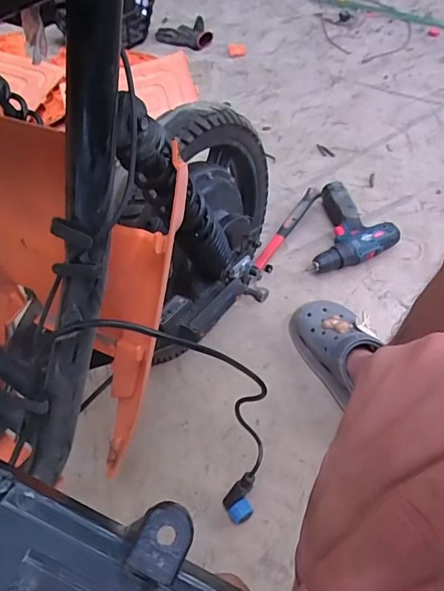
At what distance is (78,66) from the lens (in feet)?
0.88

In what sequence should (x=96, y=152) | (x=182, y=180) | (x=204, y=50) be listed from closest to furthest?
(x=96, y=152) → (x=182, y=180) → (x=204, y=50)

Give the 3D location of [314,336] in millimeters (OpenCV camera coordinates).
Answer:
(149, 66, 721)

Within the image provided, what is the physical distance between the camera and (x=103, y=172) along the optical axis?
11.53 inches

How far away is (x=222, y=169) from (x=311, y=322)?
0.935 feet

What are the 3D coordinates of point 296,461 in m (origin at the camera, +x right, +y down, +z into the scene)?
(0.109, 0.242, 0.653)

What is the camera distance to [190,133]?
512 mm

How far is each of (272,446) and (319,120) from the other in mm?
891

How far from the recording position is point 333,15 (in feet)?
5.10

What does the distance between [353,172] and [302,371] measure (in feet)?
1.78

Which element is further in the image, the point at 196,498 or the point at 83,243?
the point at 196,498

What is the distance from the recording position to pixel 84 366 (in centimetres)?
35.7

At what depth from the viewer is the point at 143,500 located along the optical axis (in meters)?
0.62

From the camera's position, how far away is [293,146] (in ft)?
3.65

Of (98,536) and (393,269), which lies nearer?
(98,536)

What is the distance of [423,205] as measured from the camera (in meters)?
0.96

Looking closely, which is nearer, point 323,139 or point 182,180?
point 182,180

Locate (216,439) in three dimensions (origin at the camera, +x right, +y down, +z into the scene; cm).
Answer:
(-0.9, 22.1, 68.6)

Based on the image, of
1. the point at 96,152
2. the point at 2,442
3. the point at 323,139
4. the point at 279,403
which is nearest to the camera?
the point at 96,152

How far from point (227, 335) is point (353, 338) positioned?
223mm

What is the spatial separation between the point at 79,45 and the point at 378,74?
4.273 ft

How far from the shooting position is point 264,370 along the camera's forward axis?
744 millimetres

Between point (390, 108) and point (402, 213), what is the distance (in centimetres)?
43.7
